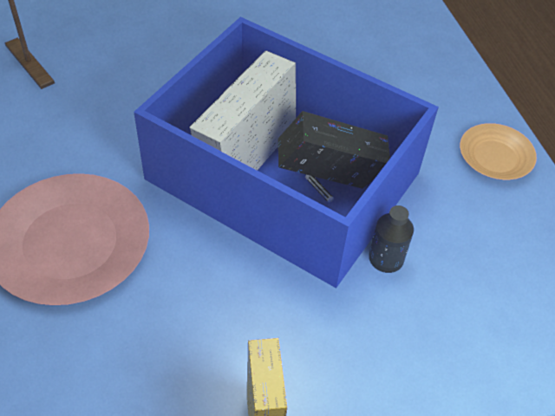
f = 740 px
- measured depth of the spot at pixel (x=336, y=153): 1.22m
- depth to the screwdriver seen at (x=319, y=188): 1.31m
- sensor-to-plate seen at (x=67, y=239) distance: 1.23m
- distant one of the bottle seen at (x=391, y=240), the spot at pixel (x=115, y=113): the spot at pixel (x=115, y=113)
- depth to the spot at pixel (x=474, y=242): 1.27m
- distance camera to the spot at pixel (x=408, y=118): 1.27m
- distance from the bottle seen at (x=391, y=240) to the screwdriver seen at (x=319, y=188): 0.20m
